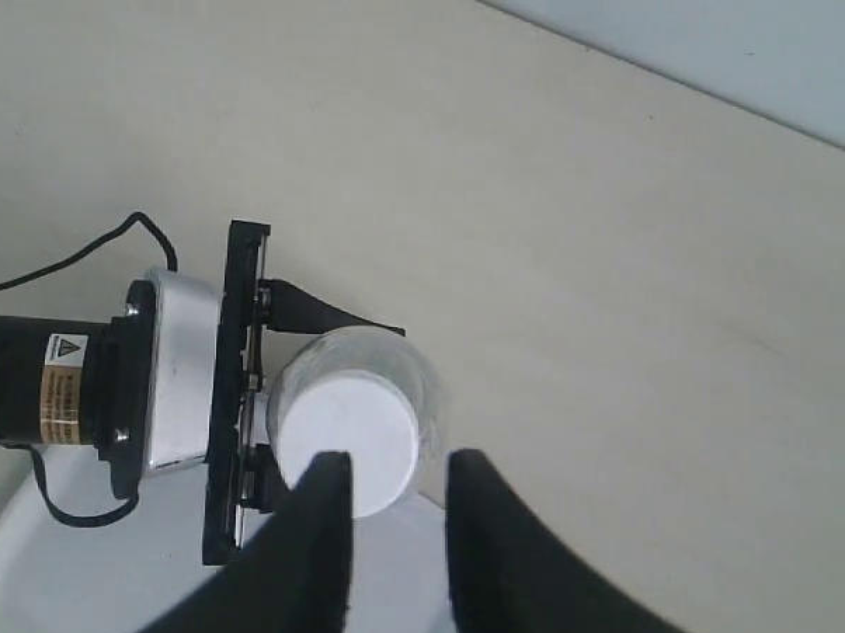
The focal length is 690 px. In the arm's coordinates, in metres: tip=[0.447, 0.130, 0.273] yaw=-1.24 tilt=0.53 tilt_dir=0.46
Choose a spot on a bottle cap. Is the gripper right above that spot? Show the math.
Bottle cap: at (348, 435)
Spot straight below the gripper: (413, 482)
Error right in the picture ≈ -0.017 m
Error up in the picture ≈ 0.012 m
Picture right, in the arm's axes = (cos(yaw), sin(yaw)) = (cos(-1.24), sin(-1.24)) = (0.325, -0.946)
Picture up, in the arm's axes = (-sin(yaw), cos(yaw)) = (0.946, 0.325)
Move = error right × picture right + error up × picture up = -0.017 × (0.325, -0.946) + 0.012 × (0.946, 0.325) = (0.006, 0.020) m
New position = tip + move = (0.447, 0.130) + (0.006, 0.020) = (0.453, 0.150) m
Length of the move = √(0.006² + 0.020²) = 0.021 m
Lined up (within 0.02 m)? 0.021 ≥ 0.02, so no
